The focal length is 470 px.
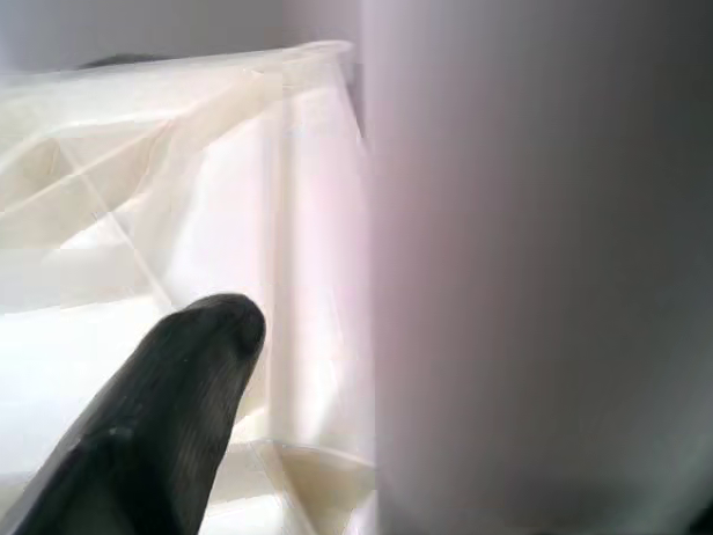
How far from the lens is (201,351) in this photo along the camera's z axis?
0.069 meters

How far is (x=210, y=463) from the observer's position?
0.080 meters

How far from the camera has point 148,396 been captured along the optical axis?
72 mm

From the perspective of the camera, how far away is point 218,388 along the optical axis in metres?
0.069
